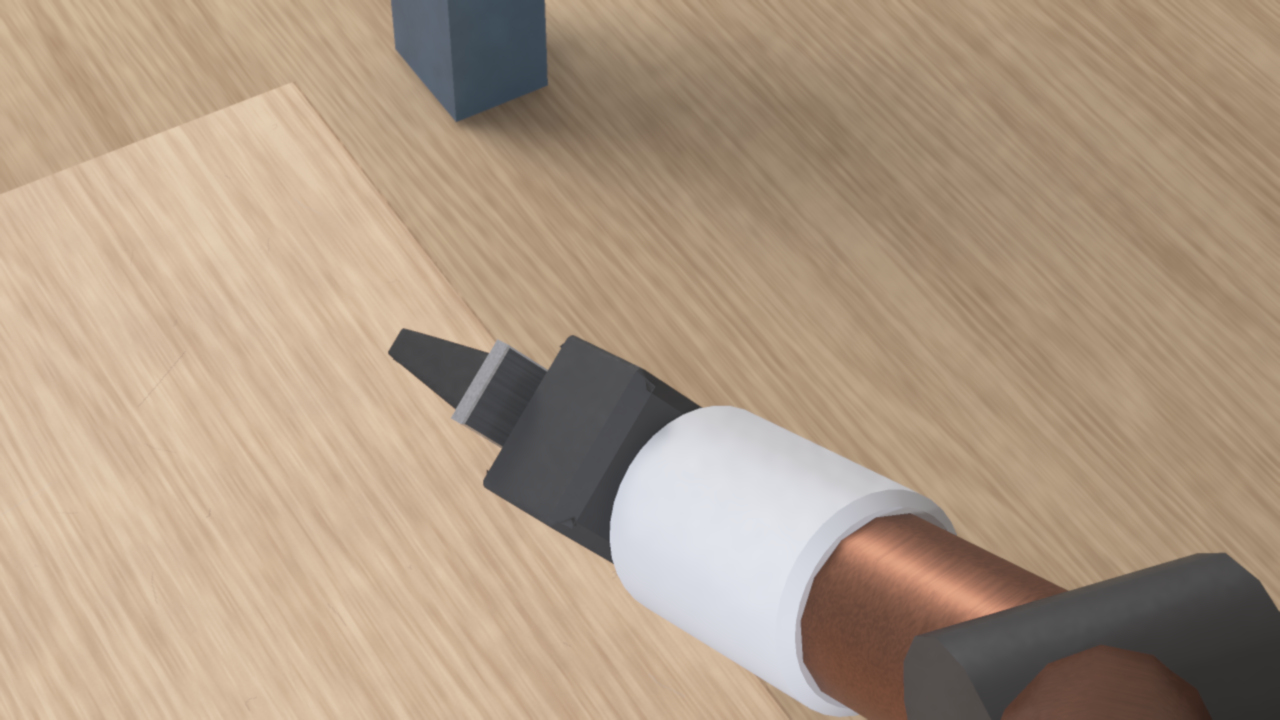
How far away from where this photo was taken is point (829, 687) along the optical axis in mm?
533

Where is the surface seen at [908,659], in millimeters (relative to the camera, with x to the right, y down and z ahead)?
(53, 60, 496)

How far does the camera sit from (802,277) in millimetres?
2069

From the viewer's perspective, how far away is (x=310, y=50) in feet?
7.416

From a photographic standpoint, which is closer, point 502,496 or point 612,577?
point 502,496

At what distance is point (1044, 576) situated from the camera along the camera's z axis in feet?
6.106

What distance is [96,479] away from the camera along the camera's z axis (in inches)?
36.83

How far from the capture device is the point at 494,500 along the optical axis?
0.929 m

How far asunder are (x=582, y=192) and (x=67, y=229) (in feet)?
3.711

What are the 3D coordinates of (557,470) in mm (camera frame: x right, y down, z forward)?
(-19, 26, 585)

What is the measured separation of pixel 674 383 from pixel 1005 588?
149.0 cm

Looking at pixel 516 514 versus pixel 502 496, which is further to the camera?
pixel 516 514

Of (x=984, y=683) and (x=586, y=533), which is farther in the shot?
(x=586, y=533)

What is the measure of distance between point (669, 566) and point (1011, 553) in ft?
4.412

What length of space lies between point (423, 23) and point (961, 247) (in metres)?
0.503

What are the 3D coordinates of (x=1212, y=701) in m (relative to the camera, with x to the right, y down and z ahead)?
(0.107, 0.064, 0.464)

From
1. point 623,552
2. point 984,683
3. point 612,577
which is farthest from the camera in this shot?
point 612,577

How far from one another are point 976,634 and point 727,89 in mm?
1775

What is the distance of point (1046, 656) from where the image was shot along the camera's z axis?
46.7cm

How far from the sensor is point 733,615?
0.544m

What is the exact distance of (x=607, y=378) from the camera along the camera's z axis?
58.8 centimetres

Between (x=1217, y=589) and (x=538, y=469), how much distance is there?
0.176m

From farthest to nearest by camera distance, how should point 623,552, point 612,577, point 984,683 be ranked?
point 612,577 → point 623,552 → point 984,683
